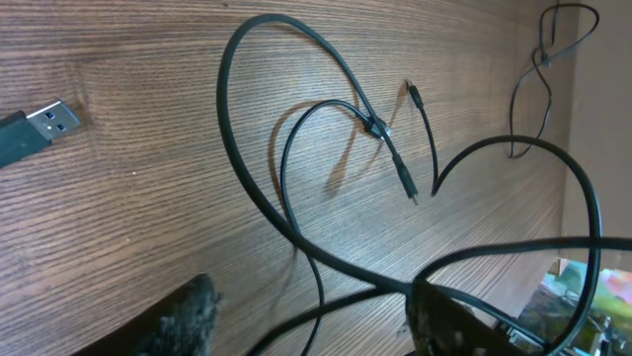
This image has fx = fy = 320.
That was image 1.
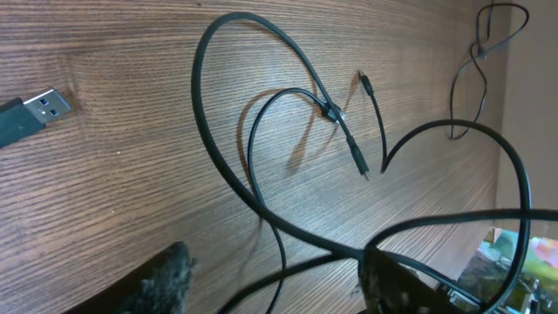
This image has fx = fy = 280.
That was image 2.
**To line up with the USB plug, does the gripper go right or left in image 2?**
left

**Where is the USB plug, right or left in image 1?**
left

